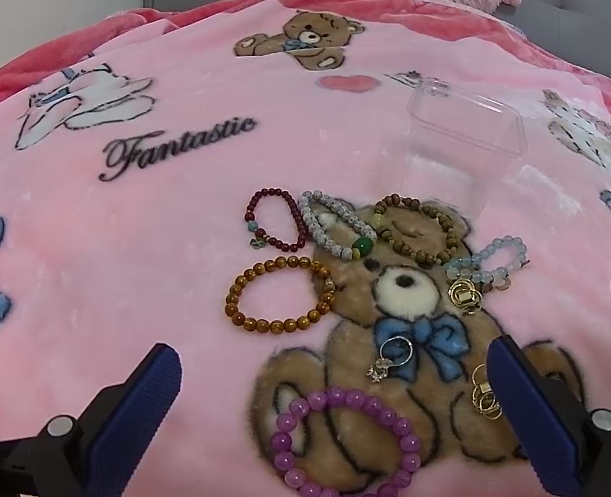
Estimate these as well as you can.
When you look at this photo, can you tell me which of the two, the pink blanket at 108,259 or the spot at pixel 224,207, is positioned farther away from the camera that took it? spot at pixel 224,207
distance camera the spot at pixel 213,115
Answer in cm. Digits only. 37.8
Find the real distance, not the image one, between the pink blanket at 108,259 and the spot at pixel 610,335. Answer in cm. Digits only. 35.9
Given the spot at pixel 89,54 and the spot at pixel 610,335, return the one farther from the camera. spot at pixel 89,54
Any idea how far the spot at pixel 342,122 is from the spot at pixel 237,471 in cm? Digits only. 33.0
